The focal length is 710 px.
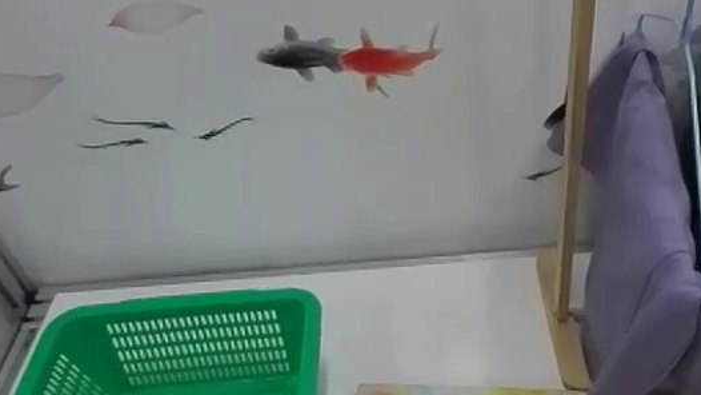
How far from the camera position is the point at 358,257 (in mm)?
967

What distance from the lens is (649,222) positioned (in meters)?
0.57

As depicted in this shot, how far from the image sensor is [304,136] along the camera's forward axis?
34.18 inches

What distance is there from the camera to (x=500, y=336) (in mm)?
792

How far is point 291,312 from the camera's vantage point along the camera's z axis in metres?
0.74

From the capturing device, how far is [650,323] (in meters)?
0.51

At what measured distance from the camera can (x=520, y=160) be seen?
85.0 centimetres
